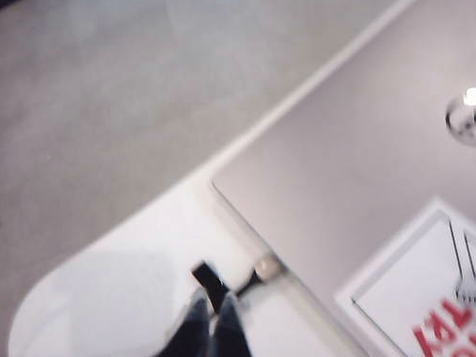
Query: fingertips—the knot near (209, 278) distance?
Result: about 22.3 centimeters
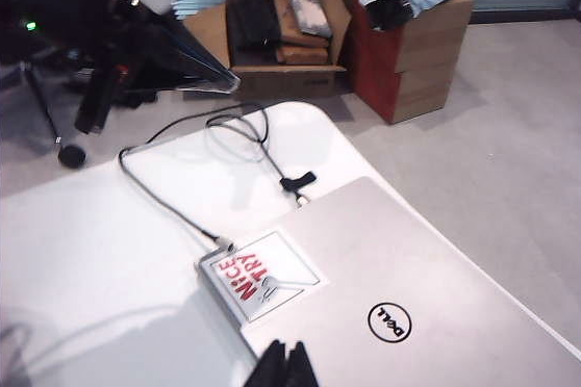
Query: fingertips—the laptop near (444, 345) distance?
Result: about 35.7 centimeters
